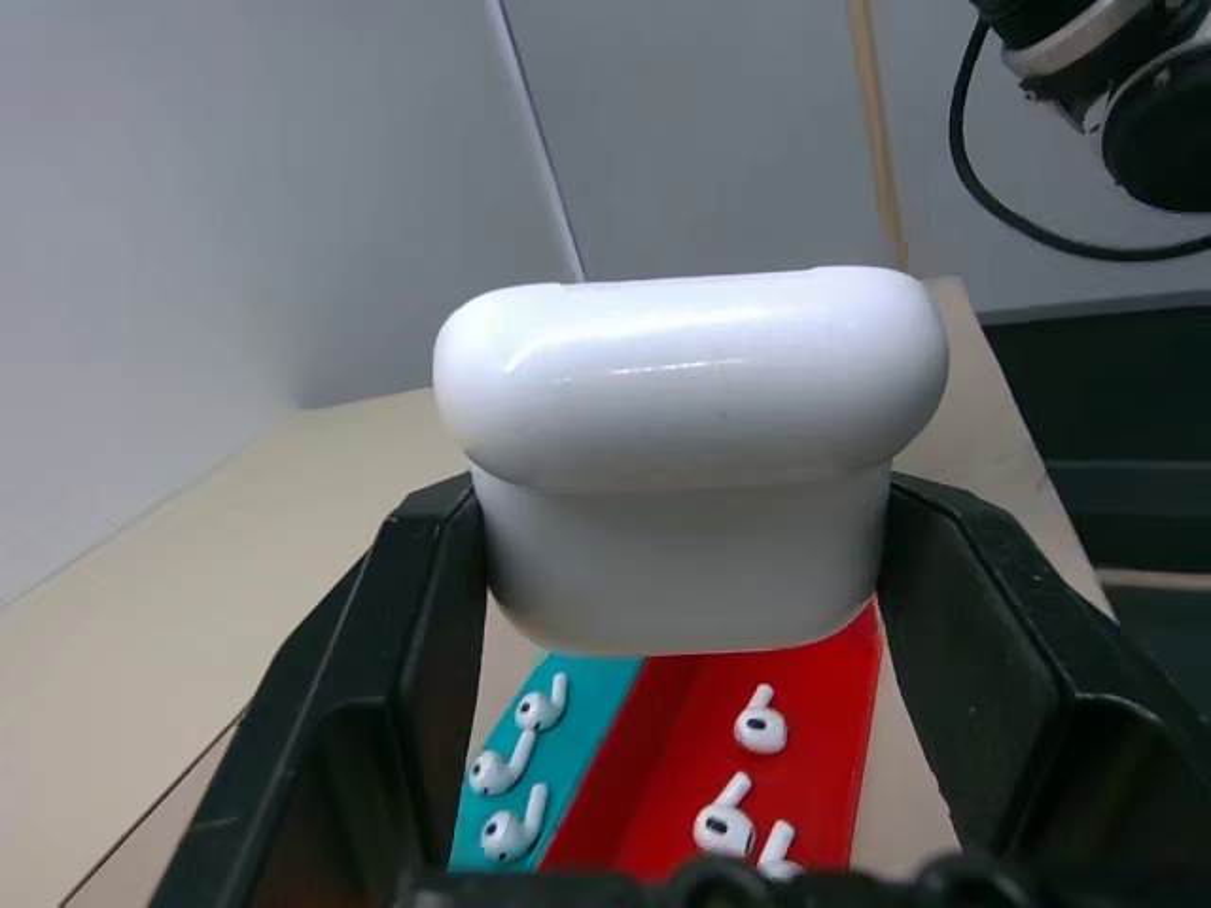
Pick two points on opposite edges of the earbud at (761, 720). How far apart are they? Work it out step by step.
Real span ≈ 1.6 cm
Endpoints: (745, 709), (786, 736)
Apparent span = sqrt((786 - 745)^2 + (736 - 709)^2) = 49 px
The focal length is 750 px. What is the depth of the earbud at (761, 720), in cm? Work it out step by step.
Depth = focal length * real span / apparent span = 750 * 1.6 / 49 = 24.5 cm
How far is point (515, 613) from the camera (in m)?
0.092
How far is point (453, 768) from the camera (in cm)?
7.5
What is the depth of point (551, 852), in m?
0.204
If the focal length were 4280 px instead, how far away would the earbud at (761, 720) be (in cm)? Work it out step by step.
Depth = focal length * real span / apparent span = 4280 * 1.6 / 49 = 139.8 cm
